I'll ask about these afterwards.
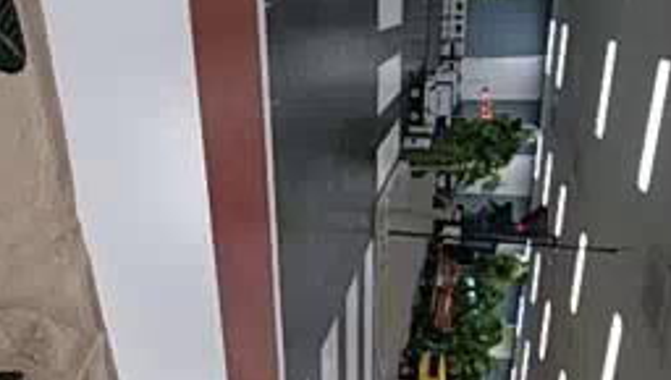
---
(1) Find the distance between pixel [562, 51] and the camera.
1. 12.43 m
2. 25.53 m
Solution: 1
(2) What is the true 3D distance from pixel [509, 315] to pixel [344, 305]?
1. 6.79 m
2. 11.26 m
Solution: 2
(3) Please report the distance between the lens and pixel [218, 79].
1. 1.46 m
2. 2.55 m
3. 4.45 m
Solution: 2
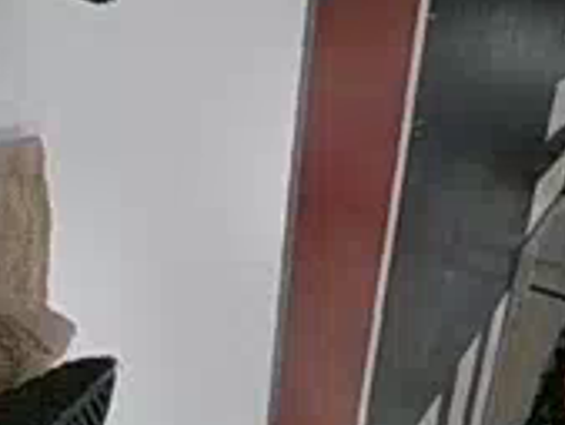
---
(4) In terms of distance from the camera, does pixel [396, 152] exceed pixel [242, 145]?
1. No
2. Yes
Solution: 2
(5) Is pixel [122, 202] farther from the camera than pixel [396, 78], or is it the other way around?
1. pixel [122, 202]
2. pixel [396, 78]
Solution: 2
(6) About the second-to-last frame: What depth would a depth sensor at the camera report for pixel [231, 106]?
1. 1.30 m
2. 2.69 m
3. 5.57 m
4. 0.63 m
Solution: 2
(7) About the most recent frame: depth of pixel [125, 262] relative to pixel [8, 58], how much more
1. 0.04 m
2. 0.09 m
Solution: 2
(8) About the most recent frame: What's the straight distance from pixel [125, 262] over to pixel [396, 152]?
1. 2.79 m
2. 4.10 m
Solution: 1
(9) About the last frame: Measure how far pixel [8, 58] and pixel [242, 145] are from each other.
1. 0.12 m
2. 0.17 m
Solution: 2
